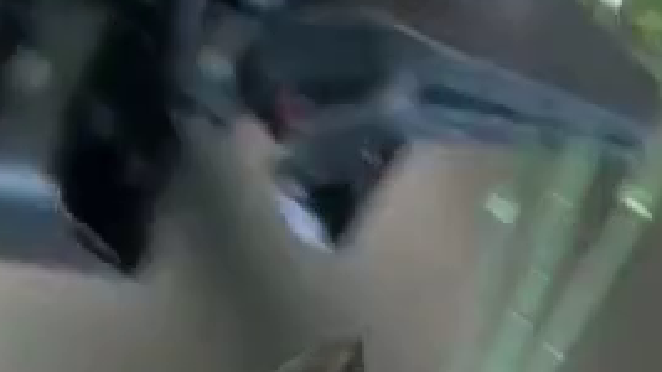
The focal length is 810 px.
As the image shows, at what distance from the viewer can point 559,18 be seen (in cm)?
16.0

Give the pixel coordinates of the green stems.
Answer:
[524,345]

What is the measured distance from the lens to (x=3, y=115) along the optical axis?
159 mm

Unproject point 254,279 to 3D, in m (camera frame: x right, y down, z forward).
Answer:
(-0.040, 0.052, 0.453)

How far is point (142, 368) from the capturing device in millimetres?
431

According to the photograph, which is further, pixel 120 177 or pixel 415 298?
pixel 415 298

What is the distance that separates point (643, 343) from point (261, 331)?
19.3 cm

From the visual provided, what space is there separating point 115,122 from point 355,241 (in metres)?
0.285

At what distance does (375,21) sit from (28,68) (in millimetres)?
65

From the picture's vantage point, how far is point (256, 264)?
1.514ft

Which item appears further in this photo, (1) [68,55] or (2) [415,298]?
(2) [415,298]

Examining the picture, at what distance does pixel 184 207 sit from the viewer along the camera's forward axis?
20.51 inches

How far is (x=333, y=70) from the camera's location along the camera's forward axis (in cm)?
17.6

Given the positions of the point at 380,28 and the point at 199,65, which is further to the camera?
the point at 199,65

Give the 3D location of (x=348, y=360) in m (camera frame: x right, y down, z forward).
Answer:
(0.002, 0.021, 0.096)

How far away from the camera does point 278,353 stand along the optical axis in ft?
1.336

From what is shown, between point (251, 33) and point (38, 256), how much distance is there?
2.48 inches

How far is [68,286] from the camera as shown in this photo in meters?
0.500
